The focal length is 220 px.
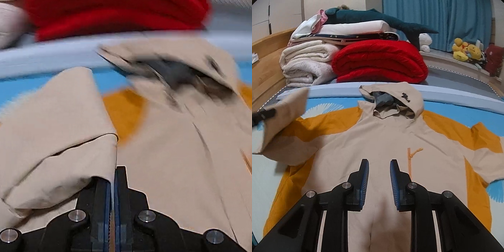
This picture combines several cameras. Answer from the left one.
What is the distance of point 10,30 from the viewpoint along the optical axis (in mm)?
563

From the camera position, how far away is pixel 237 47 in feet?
1.95

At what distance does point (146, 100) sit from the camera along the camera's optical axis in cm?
39.6

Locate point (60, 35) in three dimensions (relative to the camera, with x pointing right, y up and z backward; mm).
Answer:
(-201, 278, -615)

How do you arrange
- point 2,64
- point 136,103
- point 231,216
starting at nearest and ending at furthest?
point 231,216 → point 136,103 → point 2,64

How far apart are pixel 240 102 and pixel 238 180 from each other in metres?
0.18

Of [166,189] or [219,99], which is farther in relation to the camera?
[219,99]

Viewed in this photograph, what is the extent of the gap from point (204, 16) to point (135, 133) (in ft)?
1.62

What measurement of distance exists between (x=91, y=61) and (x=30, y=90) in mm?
170

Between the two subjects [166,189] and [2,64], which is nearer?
[166,189]

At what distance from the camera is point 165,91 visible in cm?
40.2

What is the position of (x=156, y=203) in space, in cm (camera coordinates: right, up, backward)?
(4.3, -10.7, -29.1)

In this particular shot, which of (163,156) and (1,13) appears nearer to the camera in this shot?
(163,156)

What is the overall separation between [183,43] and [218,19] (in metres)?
0.49

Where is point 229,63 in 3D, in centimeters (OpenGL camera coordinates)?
(22.1, 12.9, -41.5)

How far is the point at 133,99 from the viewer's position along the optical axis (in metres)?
0.42

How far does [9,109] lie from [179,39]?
417 millimetres

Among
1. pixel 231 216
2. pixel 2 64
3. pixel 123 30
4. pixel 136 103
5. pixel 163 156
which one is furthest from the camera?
pixel 123 30

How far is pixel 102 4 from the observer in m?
0.57

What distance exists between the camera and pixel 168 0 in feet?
1.87

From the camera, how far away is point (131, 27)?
25.04 inches

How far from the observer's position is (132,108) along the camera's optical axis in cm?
41.2
